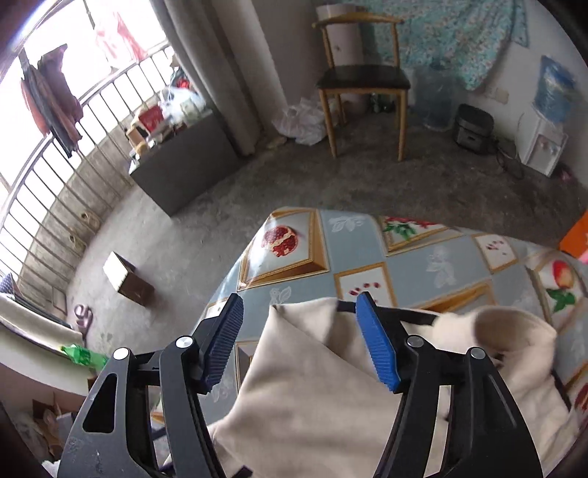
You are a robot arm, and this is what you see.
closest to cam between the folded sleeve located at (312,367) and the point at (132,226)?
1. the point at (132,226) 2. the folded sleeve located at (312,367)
2. the folded sleeve located at (312,367)
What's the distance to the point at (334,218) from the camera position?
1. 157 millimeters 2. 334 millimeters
2. 334 millimeters
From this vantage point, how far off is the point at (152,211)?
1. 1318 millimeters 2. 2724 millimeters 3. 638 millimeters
1. 1318 millimeters
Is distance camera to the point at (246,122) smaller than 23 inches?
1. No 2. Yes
1. No
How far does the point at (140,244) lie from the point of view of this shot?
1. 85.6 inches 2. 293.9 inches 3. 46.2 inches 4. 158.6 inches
3. 46.2 inches
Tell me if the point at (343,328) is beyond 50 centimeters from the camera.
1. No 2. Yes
1. No
